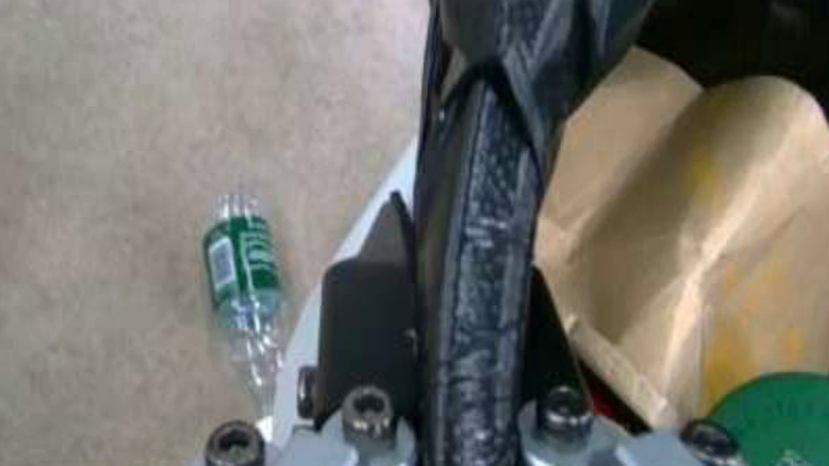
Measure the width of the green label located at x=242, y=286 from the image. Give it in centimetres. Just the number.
5.8
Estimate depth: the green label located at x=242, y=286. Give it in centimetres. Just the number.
55.9
